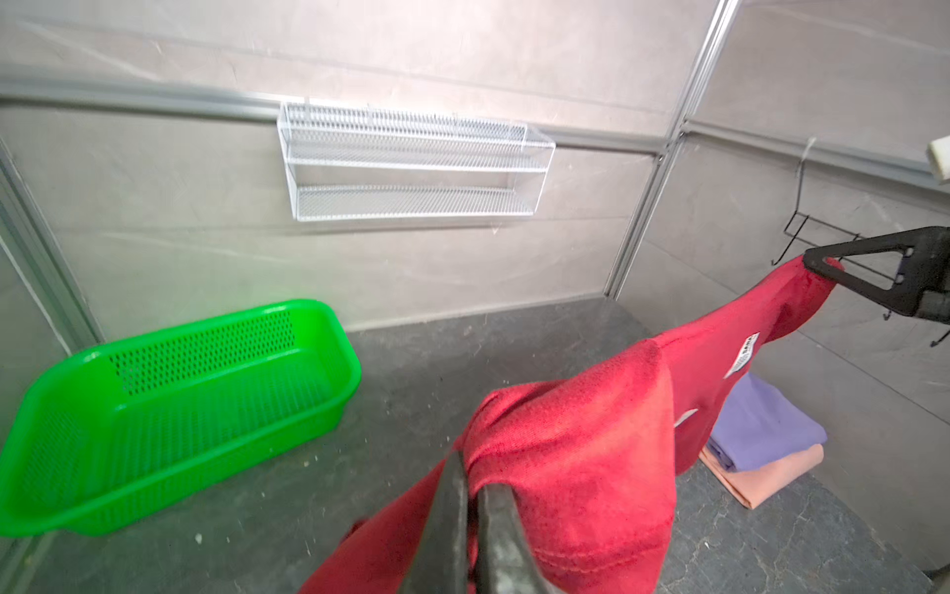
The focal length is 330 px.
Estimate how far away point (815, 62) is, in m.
0.590
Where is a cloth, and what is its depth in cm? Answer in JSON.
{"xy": [763, 429], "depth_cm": 58.1}
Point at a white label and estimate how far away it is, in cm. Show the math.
Position in the image: (743, 355)
Edges: (734, 372), (757, 332)
Apparent span = √((757 - 734)² + (372 - 332)²) = 46 px
Real span ≈ 4.1 cm
Depth = focal length × real span / apparent span = 330 × 4.1 / 46 = 29.4 cm
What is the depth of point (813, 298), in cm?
31.8
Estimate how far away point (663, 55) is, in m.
0.714
